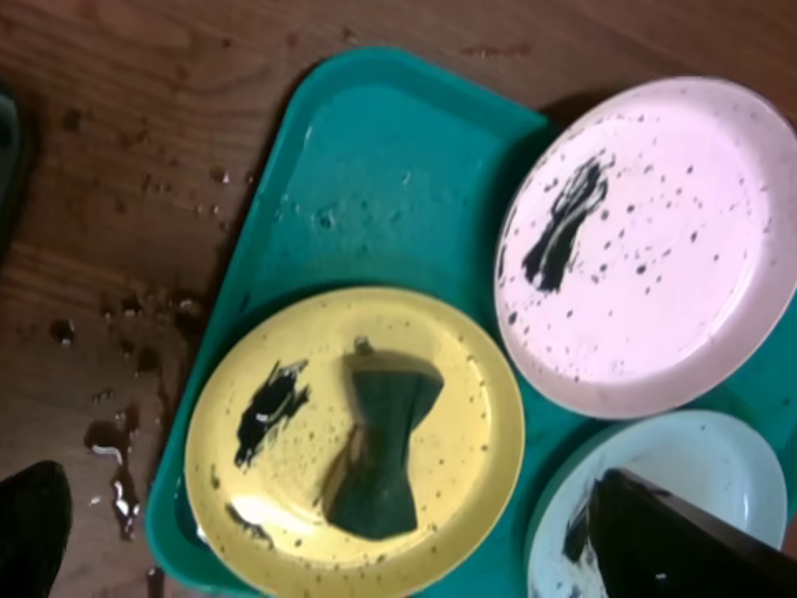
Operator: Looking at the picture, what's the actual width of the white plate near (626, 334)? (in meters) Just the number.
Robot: 0.185
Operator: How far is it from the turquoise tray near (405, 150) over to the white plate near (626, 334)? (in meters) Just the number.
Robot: 0.172
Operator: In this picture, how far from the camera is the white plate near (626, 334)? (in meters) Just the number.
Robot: 0.318
